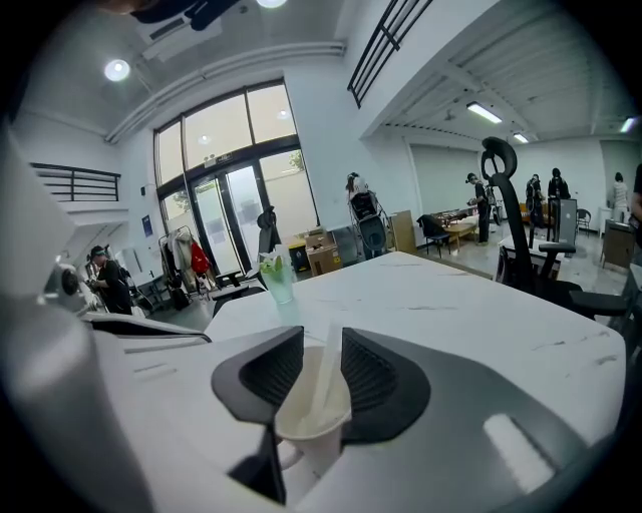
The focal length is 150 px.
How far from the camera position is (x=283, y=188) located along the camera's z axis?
9.292ft

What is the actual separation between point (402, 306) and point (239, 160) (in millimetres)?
3519

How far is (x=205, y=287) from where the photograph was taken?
2.527 metres

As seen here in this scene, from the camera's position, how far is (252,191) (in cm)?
274.4

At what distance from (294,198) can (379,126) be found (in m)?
2.321

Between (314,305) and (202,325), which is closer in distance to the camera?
(314,305)

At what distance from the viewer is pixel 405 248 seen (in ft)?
9.589

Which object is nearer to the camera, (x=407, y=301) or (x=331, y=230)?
(x=407, y=301)

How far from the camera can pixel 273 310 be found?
1.197 ft

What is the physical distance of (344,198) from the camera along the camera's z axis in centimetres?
276.8

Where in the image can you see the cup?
(312, 422)

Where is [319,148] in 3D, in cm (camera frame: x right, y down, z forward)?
(-7.2, -199.7, 252.7)

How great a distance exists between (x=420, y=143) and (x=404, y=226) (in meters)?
2.009

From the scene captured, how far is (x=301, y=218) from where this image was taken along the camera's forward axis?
299.7 cm

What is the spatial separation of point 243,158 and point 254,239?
1680mm

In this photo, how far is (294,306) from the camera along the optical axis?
1.192 feet

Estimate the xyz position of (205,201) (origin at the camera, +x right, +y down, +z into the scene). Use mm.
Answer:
(-2491, -1105, 2628)

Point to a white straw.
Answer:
[328,374]
